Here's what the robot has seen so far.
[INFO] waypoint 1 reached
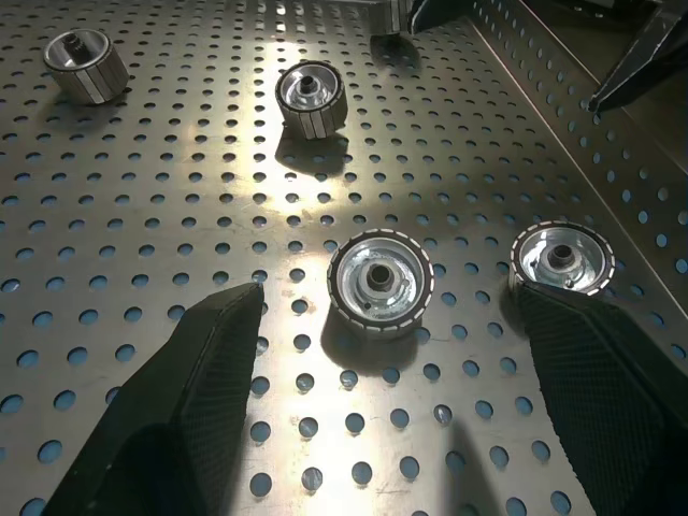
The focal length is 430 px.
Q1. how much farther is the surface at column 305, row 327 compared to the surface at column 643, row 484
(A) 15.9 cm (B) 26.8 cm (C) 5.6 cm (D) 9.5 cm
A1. D

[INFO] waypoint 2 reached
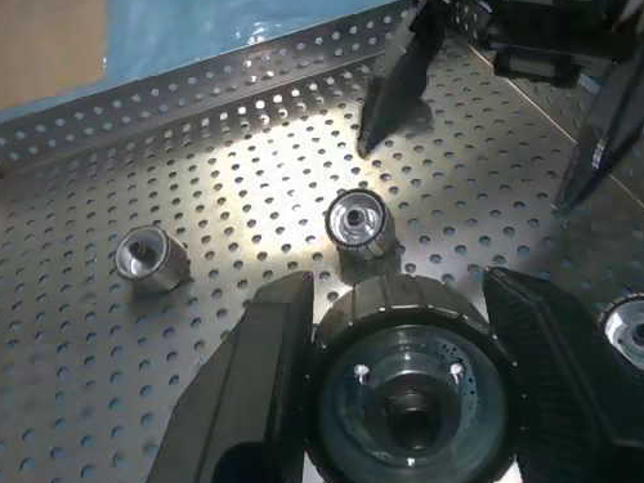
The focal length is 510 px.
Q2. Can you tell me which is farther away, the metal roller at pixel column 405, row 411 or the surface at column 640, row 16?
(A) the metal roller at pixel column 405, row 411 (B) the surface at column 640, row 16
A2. B

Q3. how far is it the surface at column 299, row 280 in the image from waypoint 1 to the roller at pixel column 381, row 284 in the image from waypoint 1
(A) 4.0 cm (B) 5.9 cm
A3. A

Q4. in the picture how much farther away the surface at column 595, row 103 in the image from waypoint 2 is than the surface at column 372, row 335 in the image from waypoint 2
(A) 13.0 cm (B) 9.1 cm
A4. B

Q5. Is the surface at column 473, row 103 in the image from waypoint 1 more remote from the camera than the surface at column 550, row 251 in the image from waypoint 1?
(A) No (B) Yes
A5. B

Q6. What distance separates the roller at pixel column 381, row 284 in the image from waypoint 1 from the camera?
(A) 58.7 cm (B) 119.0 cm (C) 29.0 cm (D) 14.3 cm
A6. D

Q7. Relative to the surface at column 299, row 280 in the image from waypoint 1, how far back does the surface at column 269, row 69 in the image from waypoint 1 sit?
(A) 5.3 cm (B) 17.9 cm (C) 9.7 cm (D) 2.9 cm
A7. C

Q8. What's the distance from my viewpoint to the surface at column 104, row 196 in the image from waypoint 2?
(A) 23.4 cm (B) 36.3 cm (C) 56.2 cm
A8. B

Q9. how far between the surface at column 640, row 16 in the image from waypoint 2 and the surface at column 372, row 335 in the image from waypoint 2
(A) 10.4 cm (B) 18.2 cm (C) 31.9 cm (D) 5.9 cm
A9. B

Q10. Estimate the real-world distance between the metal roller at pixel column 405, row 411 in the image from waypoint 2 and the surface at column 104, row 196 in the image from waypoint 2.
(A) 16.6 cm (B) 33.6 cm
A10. B

